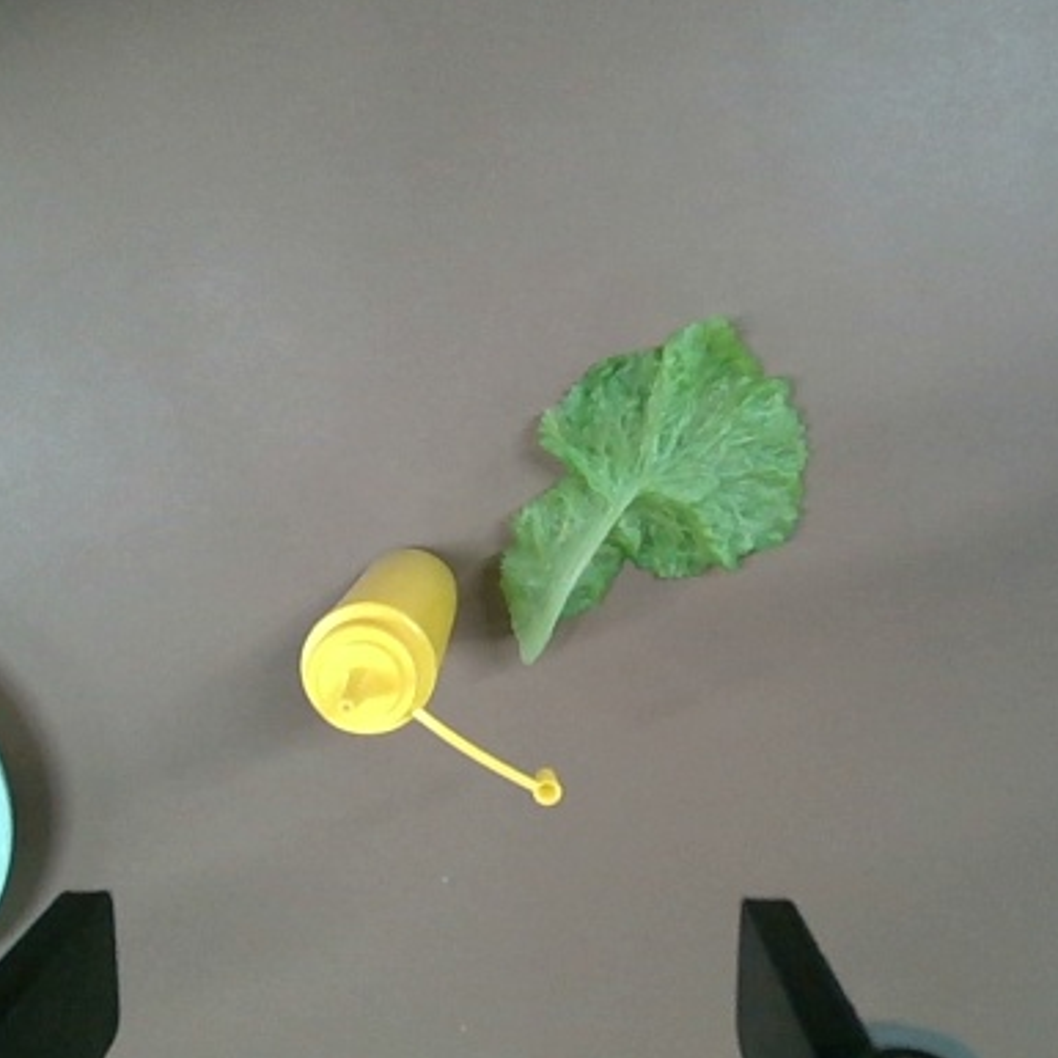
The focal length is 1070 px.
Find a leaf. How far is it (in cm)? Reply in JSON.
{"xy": [674, 438], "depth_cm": 47.9}
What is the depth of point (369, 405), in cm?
49.6
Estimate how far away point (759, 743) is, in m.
0.520
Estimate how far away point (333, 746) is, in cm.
52.2
